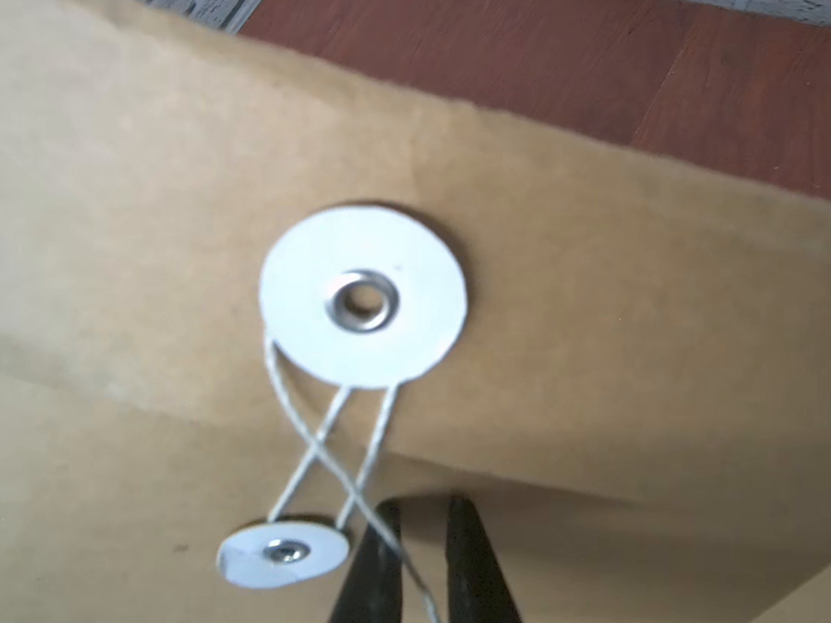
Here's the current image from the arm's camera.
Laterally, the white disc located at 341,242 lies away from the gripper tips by 1.1 centimetres to the left.
